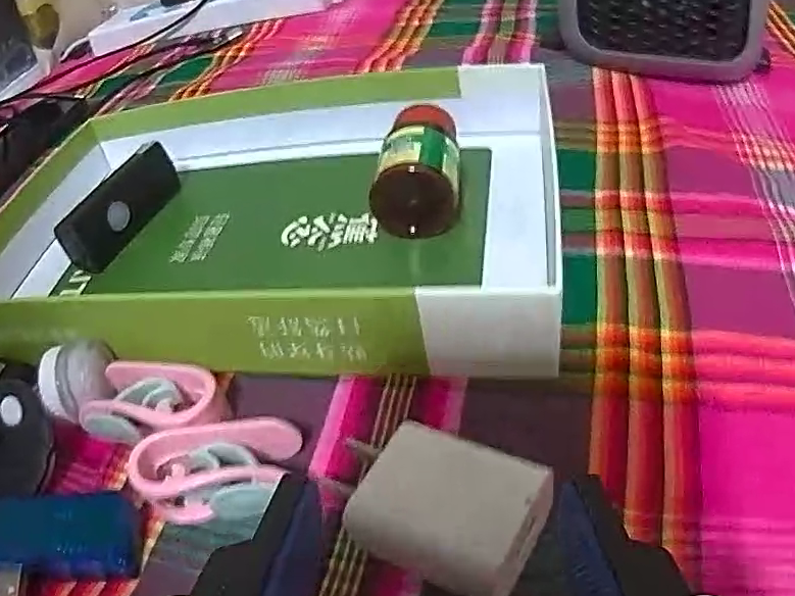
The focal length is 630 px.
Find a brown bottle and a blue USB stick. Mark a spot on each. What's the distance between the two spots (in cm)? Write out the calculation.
Brown bottle: at (419, 180), depth ≈ 21.0 cm
Blue USB stick: at (62, 537), depth ≈ 14.2 cm
Difference in the image plane ≈ 14.4 cm
Depth difference = 21.0 − 14.2 = 6.8 cm
Straight-line distance = √(difference in the image plane² + depth difference²) = √(14.4² + 6.8²) = 15.9 cm
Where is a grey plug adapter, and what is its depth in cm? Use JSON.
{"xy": [450, 516], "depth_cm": 13.3}
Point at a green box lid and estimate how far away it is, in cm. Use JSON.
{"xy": [256, 343], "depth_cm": 18.0}
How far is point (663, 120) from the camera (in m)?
0.275
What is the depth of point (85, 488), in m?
0.170
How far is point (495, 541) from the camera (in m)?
0.127
